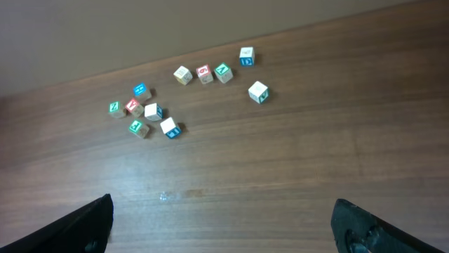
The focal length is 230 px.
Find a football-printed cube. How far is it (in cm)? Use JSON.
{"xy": [153, 109], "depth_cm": 51.8}
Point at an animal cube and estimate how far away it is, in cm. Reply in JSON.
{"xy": [223, 72], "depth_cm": 51.6}
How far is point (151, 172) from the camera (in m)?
0.483
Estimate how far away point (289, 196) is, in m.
0.399
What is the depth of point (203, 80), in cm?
53.2
